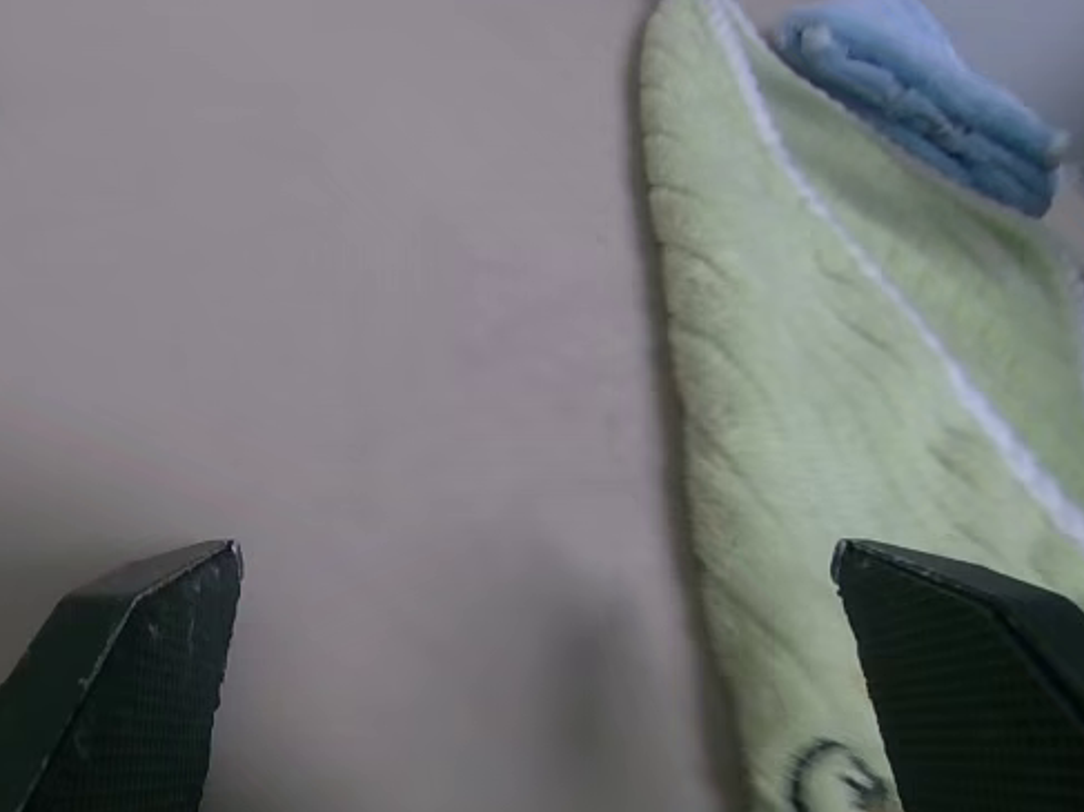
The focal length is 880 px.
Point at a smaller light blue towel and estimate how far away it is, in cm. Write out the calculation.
Location: (871, 47)
Opposite edges: (815, 5), (1056, 180)
Size in pixels = sqrt((1056 - 815)**2 + (180 - 5)**2) = 298 px
Actual size ~ 13.7 cm
Distance from the camera = focal length * actual size / size in pixels = 880 * 13.7 / 298 = 40.5 cm
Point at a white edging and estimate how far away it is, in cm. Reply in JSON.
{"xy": [1036, 477], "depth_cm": 20.6}
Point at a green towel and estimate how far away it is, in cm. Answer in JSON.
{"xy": [882, 330], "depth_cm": 21.5}
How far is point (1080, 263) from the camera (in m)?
0.431
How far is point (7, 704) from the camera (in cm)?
6.5
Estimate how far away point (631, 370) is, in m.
0.165
